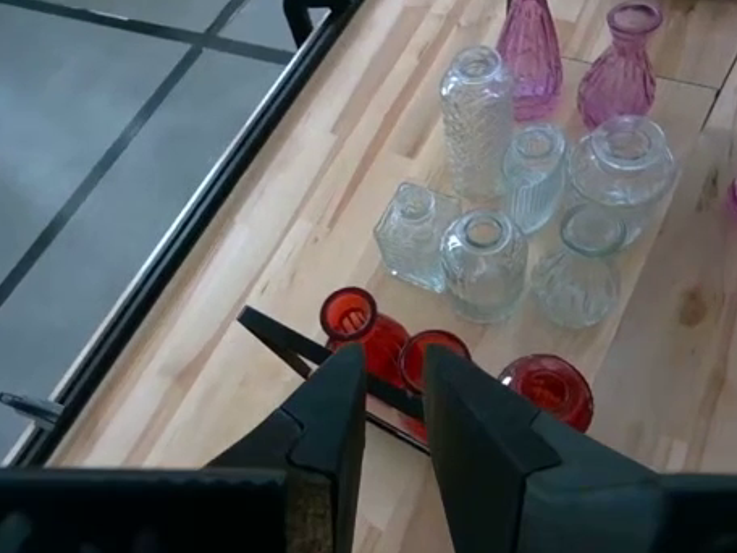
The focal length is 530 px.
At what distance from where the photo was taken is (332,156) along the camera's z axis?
59.6cm

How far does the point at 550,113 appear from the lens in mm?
499

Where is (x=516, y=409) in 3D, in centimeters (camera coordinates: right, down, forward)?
(2.1, 1.9, 7.5)

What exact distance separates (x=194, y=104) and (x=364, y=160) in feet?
5.511

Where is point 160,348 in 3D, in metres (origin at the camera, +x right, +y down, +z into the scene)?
(-0.212, 0.073, 0.526)

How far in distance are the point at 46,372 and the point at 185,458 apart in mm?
1399

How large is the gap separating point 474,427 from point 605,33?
0.654m

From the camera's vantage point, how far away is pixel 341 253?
534 mm

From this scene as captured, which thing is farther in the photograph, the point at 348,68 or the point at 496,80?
the point at 348,68

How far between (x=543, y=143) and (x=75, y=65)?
254.8 cm

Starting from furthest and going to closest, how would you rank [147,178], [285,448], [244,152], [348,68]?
[147,178] > [348,68] > [244,152] > [285,448]

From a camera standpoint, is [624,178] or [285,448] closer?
[285,448]

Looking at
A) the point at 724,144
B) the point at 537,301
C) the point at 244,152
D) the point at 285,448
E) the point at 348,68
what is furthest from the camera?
the point at 348,68

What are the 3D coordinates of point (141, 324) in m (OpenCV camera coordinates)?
(-0.240, 0.050, 0.544)

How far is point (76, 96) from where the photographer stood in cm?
220.2

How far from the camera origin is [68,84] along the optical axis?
2249 millimetres

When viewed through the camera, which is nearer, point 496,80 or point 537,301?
point 496,80

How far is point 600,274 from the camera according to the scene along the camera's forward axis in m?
0.375

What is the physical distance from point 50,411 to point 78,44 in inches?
97.39

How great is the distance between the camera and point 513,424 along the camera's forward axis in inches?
2.76

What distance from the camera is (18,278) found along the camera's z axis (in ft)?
5.877

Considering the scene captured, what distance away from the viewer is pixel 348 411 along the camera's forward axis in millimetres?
73

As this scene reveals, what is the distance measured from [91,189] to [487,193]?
6.196 feet
